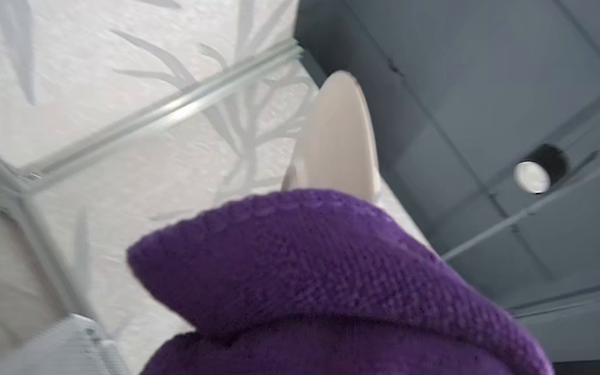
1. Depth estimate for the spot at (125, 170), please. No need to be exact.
Roughly 82 cm.
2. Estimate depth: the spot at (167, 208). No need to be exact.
81 cm, roughly.
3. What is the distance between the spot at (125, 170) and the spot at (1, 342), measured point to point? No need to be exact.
31 cm
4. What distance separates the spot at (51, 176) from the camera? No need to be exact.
Looks like 78 cm.
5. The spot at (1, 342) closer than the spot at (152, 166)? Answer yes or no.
Yes.
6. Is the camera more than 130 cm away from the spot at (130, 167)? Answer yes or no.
No.
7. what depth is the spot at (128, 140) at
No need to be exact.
Roughly 83 cm from the viewpoint.
